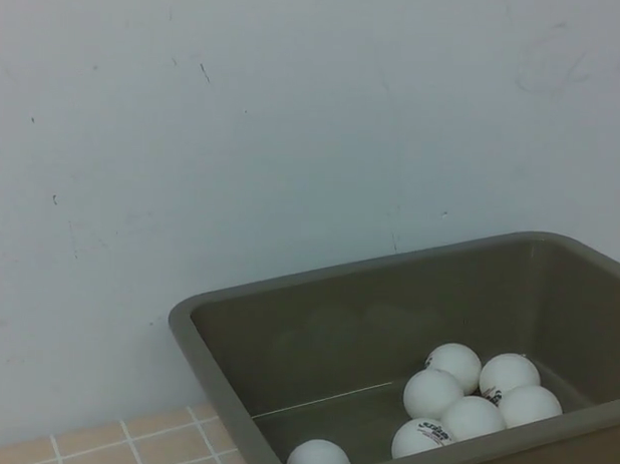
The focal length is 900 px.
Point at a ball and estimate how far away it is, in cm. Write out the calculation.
Position in the image: (511, 373)
Edges: (479, 388), (531, 362)
Apparent span = sqrt((531 - 479)^2 + (388 - 362)^2) = 58 px
Real span: about 3.9 cm
Distance = focal length * real span / apparent span = 900 * 3.9 / 58 = 60.5 cm
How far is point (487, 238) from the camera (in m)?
0.670
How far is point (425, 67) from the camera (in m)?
0.595
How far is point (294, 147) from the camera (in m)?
0.594
